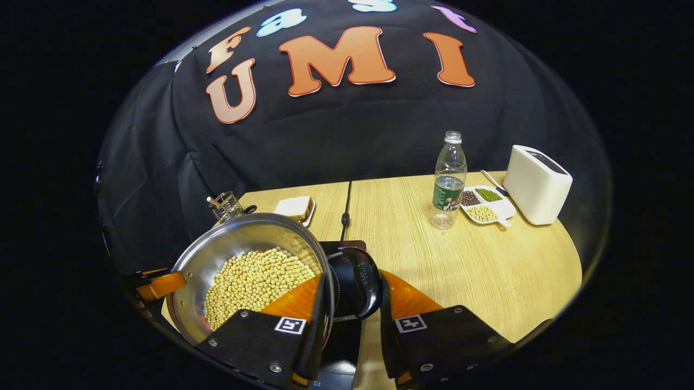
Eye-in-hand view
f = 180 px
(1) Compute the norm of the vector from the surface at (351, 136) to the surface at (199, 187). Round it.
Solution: 29 inches
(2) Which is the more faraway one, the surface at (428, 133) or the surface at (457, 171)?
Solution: The surface at (428, 133)
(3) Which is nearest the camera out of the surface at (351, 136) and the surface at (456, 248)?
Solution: The surface at (456, 248)
